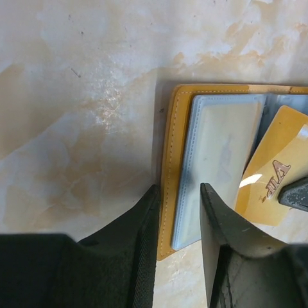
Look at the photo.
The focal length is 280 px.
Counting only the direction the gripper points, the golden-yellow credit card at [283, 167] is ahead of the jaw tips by 34 mm.
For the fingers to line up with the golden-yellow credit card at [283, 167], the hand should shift 70 mm to the right.
